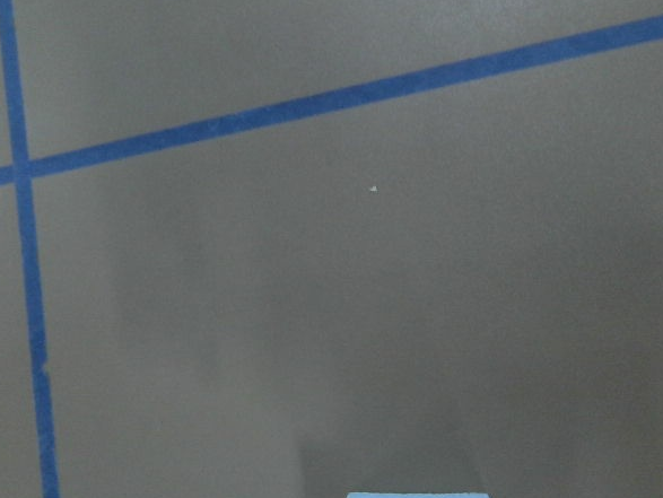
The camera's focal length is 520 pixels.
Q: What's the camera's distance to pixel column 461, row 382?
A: 22.2 cm
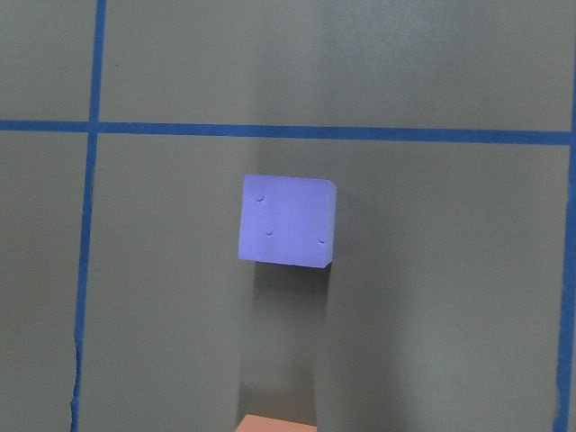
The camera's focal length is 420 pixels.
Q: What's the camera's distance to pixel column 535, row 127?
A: 30.9 cm
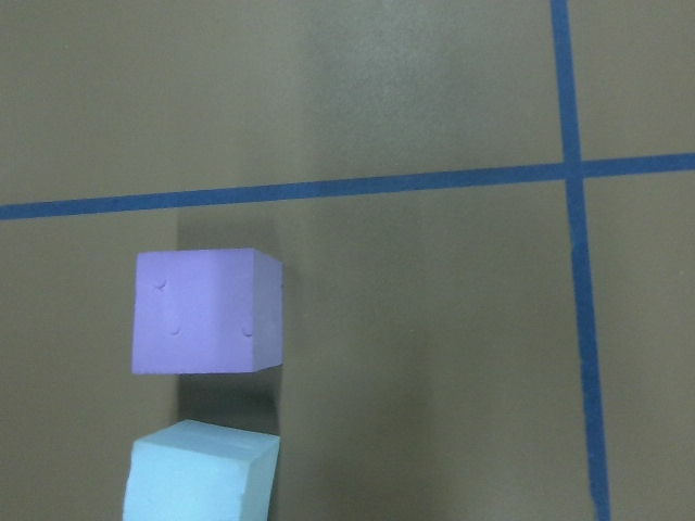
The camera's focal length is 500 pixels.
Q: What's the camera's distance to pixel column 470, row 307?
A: 28.9 cm
